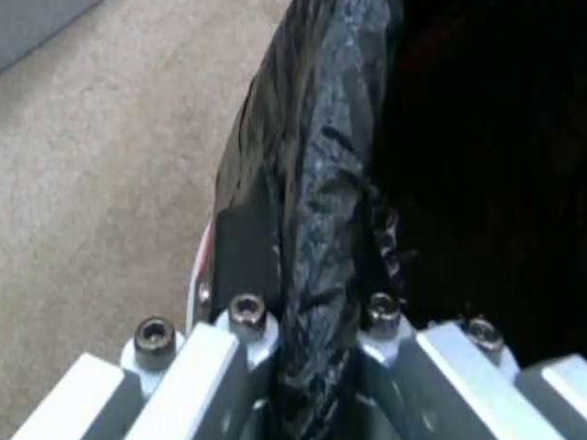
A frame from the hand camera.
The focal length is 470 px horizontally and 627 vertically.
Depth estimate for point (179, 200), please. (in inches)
Approximately 18.2 inches.

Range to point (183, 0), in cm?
Approximately 58.1 centimetres.

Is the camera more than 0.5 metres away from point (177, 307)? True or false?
False.

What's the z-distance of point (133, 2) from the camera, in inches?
Approximately 22.2 inches.

